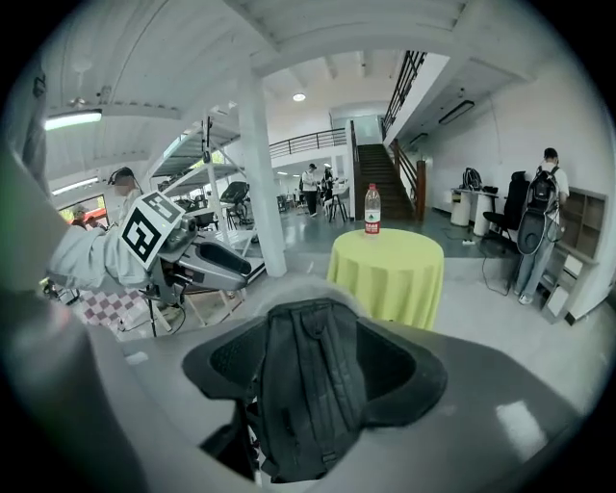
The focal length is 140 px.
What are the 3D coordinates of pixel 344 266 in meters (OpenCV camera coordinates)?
(0.159, 0.097, 0.670)

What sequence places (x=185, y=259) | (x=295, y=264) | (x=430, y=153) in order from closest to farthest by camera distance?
(x=185, y=259)
(x=295, y=264)
(x=430, y=153)

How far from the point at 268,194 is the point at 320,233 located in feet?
3.884

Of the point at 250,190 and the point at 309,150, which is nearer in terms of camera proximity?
the point at 250,190

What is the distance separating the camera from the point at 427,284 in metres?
0.502

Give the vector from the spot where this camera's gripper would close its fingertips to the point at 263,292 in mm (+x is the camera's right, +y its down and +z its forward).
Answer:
(-519, 469, 1439)

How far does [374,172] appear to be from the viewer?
12.793ft

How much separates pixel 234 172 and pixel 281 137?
5.549 meters

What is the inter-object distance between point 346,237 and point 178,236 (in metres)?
0.855

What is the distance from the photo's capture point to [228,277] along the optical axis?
19.1cm

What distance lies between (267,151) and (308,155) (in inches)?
196.52

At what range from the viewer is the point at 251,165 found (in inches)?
54.22

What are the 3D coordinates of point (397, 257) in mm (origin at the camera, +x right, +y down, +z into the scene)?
(385, 53, 582)

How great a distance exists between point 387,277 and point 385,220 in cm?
291.6

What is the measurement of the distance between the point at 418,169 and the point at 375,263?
10.245 feet

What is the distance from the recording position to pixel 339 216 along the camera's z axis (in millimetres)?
3617

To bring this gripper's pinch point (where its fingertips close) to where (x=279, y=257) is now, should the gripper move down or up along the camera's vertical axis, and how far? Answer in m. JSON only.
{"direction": "down", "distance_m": 0.097}

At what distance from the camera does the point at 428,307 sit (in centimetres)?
56.2

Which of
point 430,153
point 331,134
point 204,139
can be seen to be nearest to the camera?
point 204,139

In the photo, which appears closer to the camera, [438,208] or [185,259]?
[185,259]

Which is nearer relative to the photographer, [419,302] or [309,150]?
[419,302]

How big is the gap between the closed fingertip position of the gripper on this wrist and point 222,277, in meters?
0.144

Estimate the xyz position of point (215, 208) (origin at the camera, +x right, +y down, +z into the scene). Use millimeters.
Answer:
(-884, -345, 1193)

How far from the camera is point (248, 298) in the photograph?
1.458 metres

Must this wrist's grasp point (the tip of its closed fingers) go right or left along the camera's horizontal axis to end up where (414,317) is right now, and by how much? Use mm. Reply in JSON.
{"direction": "right", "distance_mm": 487}

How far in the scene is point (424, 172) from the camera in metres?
2.328

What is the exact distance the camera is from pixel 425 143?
342.1cm
